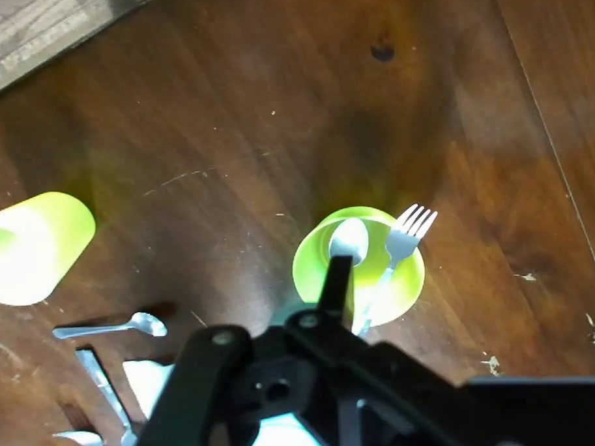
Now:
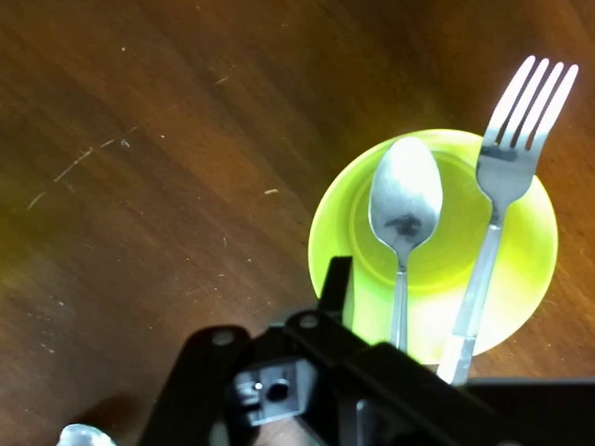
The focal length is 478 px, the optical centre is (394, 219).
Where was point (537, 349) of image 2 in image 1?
[415, 327]
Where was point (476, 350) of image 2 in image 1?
[372, 324]
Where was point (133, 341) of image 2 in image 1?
[185, 276]
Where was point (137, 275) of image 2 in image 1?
[195, 242]
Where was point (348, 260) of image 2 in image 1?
on the gripper
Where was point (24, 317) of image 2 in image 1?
[127, 251]
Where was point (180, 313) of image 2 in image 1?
[215, 266]
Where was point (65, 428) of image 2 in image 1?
[136, 313]
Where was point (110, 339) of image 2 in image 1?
[172, 272]
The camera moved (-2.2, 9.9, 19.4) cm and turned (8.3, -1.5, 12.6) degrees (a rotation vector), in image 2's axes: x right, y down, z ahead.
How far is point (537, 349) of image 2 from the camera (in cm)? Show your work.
In image 1: (415, 327)
Lens distortion: small
Corrected for the turn = (415, 327) rotated by (-8.3, 1.5, -12.6) degrees = (461, 393)
Shift in x = 461 - 537 = -76 px
Pixels from centre = 461 - 394 = 67 px
Depth = (focal length * move right - pixels from centre * move ahead) / shift = (478 * (-2.2) - 67 * 19.4) / (-76) = (-1051.6 - 1299.8) / (-76) = -2351.4 / (-76) = 30.9 cm
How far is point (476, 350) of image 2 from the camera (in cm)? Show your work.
In image 1: (372, 324)
Lens distortion: small
Corrected for the turn = (372, 324) rotated by (-8.3, 1.5, -12.6) degrees = (416, 400)
Shift in x = 416 - 476 = -60 px
Pixels from centre = 416 - 394 = 22 px
Depth = (focal length * move right - pixels from centre * move ahead) / shift = (478 * (-2.2) - 22 * 19.4) / (-60) = (-1051.6 - 426.8) / (-60) = -1478.4 / (-60) = 24.6 cm
